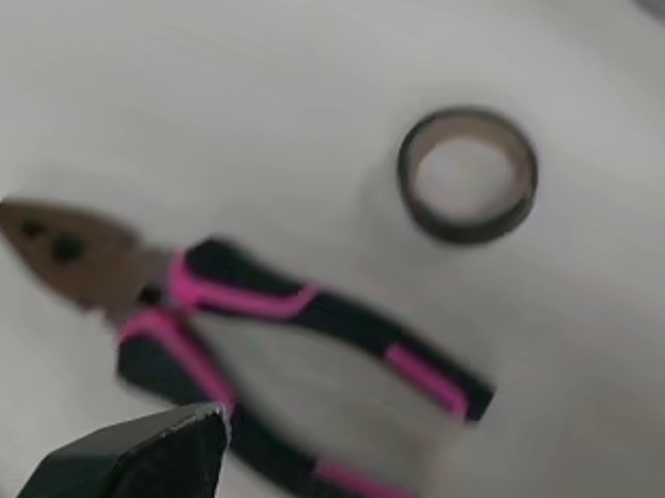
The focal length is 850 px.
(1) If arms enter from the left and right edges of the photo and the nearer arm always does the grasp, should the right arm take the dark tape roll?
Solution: yes
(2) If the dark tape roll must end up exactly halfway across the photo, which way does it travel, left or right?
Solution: left
